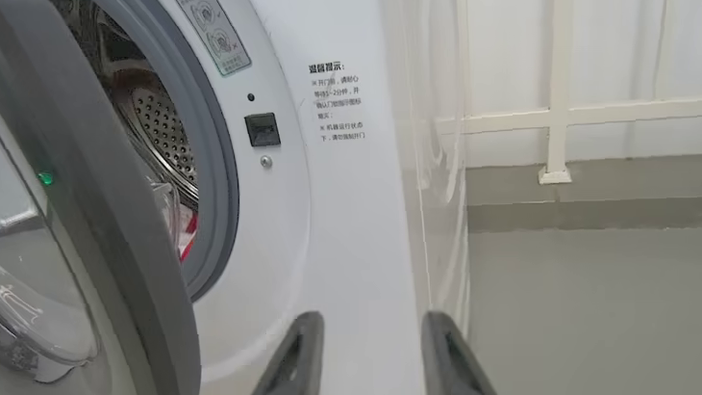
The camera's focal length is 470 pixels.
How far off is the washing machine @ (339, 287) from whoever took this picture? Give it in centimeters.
Roughly 35.8 cm
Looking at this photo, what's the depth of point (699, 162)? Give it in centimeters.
Roughly 118.9 cm
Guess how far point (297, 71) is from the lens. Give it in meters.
Roughly 0.305 m
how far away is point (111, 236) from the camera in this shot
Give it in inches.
Roughly 7.5 in
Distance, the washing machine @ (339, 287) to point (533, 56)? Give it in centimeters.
Roughly 109.1 cm
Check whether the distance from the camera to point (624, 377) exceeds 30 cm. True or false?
True
